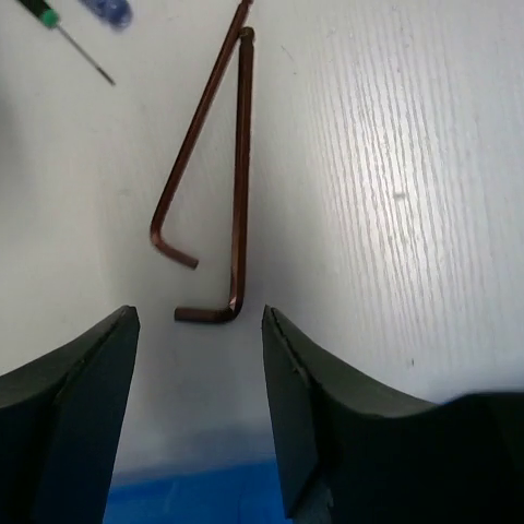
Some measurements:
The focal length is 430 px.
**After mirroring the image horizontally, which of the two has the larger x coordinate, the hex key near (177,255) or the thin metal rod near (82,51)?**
the thin metal rod

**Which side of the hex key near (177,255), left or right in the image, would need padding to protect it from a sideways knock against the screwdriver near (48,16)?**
left

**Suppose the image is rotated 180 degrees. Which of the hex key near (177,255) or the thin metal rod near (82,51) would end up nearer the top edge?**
the hex key

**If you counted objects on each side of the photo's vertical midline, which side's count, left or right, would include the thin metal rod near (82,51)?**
left

